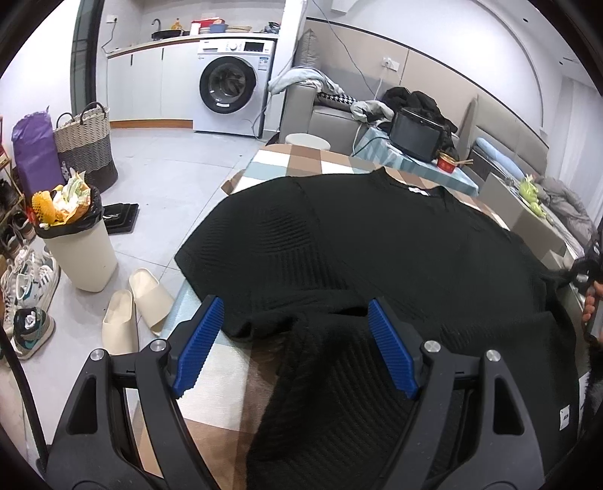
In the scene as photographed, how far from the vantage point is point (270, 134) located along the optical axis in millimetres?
2082

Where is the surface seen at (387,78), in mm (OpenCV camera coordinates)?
(1148, -1984, 2161)

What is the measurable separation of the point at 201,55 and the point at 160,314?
82.81 inches

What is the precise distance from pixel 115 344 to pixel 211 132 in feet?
6.913

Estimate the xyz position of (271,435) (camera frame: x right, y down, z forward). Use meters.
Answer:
(-0.015, 0.135, 0.123)

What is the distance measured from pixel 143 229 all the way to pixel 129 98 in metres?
2.140

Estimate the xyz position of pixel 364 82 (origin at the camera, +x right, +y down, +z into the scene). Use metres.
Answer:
(0.807, -1.813, 2.113)

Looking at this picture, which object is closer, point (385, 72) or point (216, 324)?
point (216, 324)

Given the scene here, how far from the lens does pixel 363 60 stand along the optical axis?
2.031m

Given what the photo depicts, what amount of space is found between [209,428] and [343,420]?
0.107 m

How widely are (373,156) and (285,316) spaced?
1.390m

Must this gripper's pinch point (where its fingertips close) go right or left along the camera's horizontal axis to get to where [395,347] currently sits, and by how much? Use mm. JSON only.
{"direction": "right", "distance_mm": 40}

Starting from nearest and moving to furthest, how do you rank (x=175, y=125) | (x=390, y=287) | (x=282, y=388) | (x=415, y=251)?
1. (x=282, y=388)
2. (x=390, y=287)
3. (x=415, y=251)
4. (x=175, y=125)

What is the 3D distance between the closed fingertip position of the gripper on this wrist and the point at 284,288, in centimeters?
9.9

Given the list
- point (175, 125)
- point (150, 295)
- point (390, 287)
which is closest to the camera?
point (390, 287)

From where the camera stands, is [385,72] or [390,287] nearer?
[390,287]

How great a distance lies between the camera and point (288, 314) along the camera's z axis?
0.505ft

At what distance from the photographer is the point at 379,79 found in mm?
2148

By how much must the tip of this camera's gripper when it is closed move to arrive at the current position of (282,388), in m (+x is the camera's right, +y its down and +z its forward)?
(-0.007, 0.060, 0.002)

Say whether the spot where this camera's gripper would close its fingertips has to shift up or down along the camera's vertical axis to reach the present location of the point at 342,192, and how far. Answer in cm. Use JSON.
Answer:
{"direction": "up", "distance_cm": 11.9}

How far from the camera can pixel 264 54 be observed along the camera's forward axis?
1475mm

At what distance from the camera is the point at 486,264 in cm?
28.9

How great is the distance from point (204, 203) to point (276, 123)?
1.090m

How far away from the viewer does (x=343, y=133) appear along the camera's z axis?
1.643 metres

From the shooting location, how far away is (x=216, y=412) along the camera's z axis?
0.149m

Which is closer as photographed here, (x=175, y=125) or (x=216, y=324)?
(x=216, y=324)

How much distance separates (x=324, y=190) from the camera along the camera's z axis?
0.383 metres
